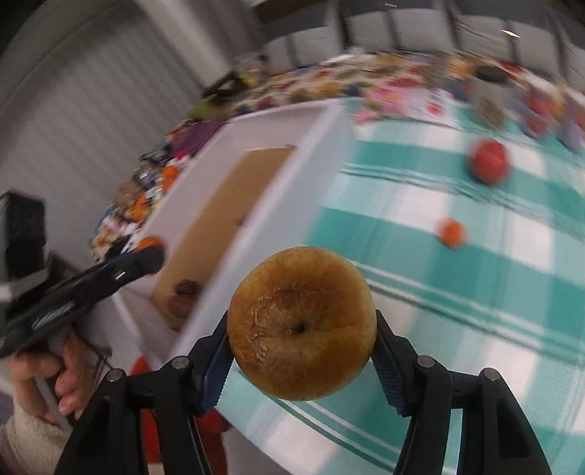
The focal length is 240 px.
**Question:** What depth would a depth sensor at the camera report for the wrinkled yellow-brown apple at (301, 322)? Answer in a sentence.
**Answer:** I'd estimate 8.2 cm.

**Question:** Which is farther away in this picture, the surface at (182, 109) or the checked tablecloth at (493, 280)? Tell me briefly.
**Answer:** the surface at (182, 109)

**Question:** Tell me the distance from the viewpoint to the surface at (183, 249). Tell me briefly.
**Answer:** 48.3 cm or so.

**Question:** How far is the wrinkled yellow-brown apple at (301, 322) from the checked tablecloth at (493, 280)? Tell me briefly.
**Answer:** About 25.5 cm, straight-line.

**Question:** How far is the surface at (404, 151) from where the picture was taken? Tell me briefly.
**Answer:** Looks like 36.9 cm.

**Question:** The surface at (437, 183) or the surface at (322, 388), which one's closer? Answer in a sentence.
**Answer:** The surface at (322, 388) is nearer the lens.

